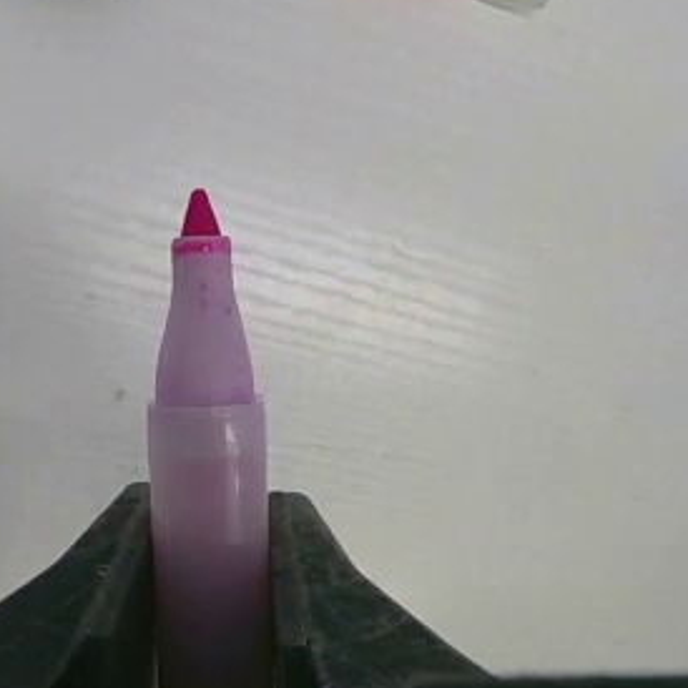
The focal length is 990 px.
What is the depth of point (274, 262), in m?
0.230
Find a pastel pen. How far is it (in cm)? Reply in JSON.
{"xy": [209, 423], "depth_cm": 11.0}
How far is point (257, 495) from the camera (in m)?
0.115
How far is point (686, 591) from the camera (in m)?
0.300
